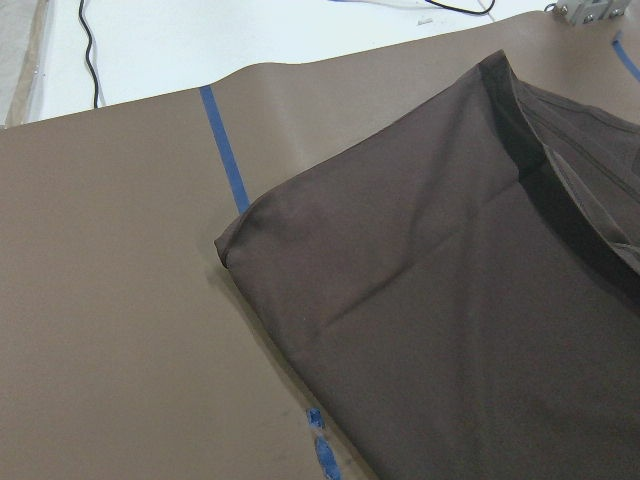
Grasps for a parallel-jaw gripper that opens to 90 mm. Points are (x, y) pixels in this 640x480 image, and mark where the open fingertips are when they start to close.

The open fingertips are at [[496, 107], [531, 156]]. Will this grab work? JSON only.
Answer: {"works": false, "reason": "too_narrow"}

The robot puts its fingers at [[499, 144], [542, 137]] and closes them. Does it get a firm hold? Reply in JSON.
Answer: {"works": true}

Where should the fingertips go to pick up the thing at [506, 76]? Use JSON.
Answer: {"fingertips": [[485, 124], [528, 110]]}

